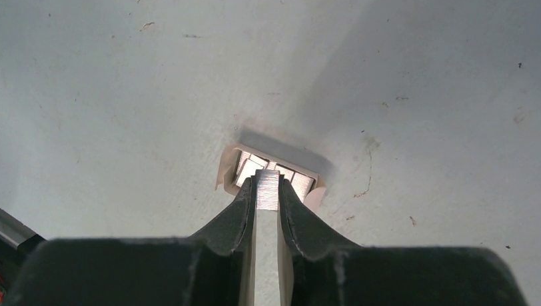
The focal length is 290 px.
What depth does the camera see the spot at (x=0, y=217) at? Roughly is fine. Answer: About 295 mm.
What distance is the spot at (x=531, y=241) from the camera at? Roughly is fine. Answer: About 161 mm.
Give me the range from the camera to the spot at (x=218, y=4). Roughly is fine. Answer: About 159 mm.
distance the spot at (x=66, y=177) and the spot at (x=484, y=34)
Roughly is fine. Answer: About 307 mm.
